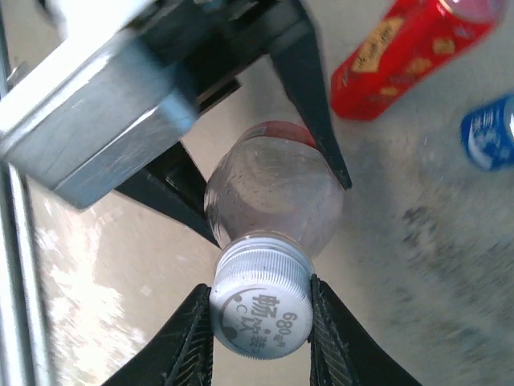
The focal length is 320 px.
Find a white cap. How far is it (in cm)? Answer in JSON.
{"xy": [261, 303], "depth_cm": 8.2}
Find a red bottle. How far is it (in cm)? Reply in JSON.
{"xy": [420, 35], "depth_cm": 21.6}
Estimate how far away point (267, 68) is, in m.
0.36
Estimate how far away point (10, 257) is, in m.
0.29
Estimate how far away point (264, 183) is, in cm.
14.0
